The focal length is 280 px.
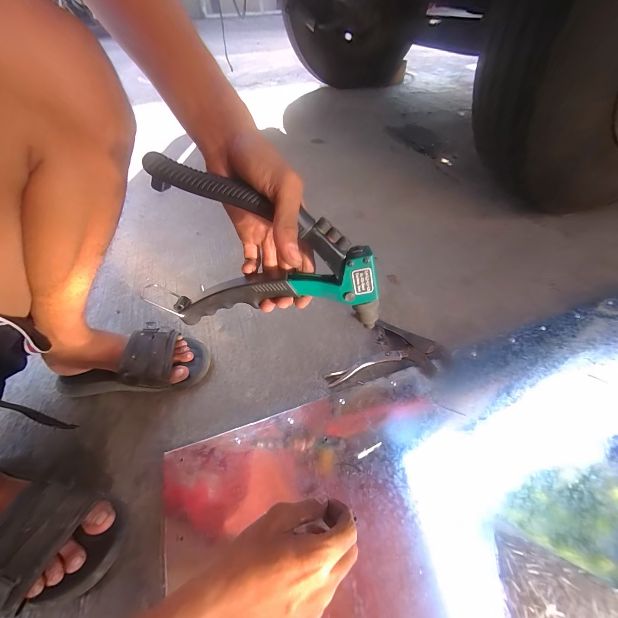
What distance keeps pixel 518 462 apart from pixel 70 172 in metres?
0.605

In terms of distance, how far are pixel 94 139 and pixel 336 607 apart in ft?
1.642

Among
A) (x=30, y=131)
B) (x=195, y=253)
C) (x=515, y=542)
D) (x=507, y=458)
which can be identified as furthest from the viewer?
(x=195, y=253)

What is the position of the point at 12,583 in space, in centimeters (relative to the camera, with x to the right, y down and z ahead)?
(-31.7, 29.3, 29.4)

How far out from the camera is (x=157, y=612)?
204 mm

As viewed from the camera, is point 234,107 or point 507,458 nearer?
point 234,107

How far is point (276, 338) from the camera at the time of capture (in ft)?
1.841

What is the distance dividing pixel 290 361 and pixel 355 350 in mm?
128

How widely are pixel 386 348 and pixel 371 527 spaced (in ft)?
0.886

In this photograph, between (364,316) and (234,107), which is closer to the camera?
(234,107)

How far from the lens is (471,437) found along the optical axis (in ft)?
1.306

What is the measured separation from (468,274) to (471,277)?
10 millimetres

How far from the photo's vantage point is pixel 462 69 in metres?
1.804

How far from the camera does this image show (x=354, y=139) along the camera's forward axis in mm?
1237

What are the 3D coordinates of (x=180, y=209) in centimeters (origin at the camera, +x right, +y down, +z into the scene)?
(-41.9, -32.4, 89.6)

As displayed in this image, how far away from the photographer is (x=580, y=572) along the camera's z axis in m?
0.297

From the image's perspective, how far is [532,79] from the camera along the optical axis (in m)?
0.773

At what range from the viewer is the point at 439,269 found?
0.661 m

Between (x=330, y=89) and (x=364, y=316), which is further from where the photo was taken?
(x=330, y=89)

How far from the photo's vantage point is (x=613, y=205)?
2.584 feet

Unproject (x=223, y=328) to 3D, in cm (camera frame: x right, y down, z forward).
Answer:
(-18.2, 4.1, 58.3)

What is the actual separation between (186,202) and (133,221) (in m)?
0.170

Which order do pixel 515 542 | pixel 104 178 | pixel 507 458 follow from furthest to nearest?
pixel 507 458 > pixel 515 542 > pixel 104 178
